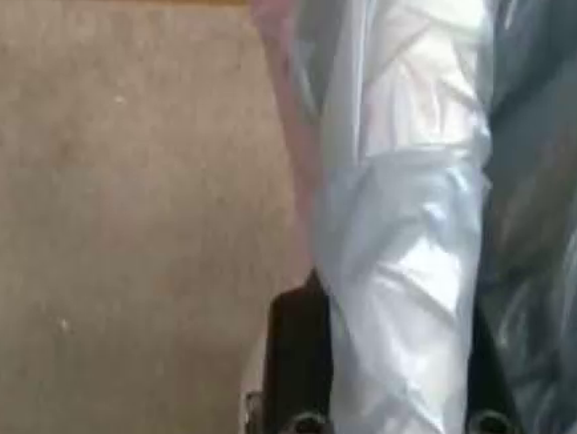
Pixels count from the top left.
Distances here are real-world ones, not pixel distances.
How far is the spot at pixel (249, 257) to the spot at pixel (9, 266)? About 0.134 metres
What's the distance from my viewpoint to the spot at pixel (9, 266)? About 0.364 metres
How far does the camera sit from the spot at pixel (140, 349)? About 0.355 metres
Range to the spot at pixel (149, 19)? About 0.441 metres
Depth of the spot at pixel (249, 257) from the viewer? About 0.393 metres
